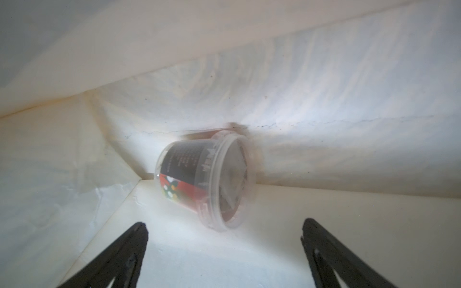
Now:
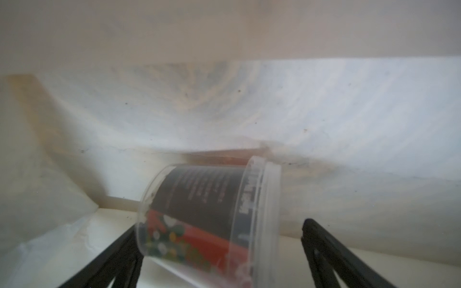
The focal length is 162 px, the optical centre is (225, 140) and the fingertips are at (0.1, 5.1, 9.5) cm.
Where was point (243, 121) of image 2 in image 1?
[221, 98]
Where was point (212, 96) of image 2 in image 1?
[195, 83]
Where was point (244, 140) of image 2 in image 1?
[225, 112]
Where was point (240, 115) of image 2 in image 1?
[217, 94]
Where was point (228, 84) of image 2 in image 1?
[203, 73]
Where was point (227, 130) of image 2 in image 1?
[212, 107]
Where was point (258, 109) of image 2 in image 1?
[228, 87]
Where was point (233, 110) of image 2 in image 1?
[211, 91]
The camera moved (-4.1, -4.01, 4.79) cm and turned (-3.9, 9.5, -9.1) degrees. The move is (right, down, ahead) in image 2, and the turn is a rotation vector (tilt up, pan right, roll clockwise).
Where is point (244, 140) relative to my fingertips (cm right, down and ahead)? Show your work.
Same point in image 1: (225, 112)
Lens distortion: small
Without the rotation = (225, 112) rotated by (3.9, -9.5, 9.1) degrees = (203, 98)
Parallax in y = 98 − 140 = -42 px
Pixels from centre = 98 − 140 = -42 px
Depth = (focal length × move down − pixels from centre × move ahead) / parallax = (162 × (-4.01) − (-42) × 4.79) / (-42) = (-649.62 − (-201.18)) / (-42) = -448.44 / (-42) = 10.7 cm
Right of the camera = (x − centre x) × depth / focal length = (244 − 225) × 10.7 / 162 = 1.3 cm
Down from the camera = (y − centre y) × depth / focal length = (140 − 140) × 10.7 / 162 = 0.0 cm
Offset = (right, down, depth) − fingertips = (1.3, 0.0, 10.7) − (0.1, 5.1, 9.5) = (1.2, -5.1, 1.2) cm
Would closing now pinch that exact spot? no
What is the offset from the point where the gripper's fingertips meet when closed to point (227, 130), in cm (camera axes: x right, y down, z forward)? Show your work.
Same point in image 1: (212, 107)
Lens distortion: small
Without the rotation = (212, 107) rotated by (3.9, -9.5, 9.1) degrees = (191, 90)
Parallax in y = 90 − 130 = -40 px
Pixels from centre = 90 − 140 = -50 px
Depth = (focal length × move down − pixels from centre × move ahead) / parallax = (162 × (-4.01) − (-50) × 4.79) / (-40) = (-649.62 − (-239.5)) / (-40) = -410.12 / (-40) = 10.3 cm
Right of the camera = (x − centre x) × depth / focal length = (227 − 225) × 10.3 / 162 = 0.1 cm
Down from the camera = (y − centre y) × depth / focal length = (130 − 140) × 10.3 / 162 = -0.6 cm
Offset = (right, down, depth) − fingertips = (0.1, -0.6, 10.3) − (0.1, 5.1, 9.5) = (0.0, -5.7, 0.8) cm
Would closing now pinch that exact spot? no
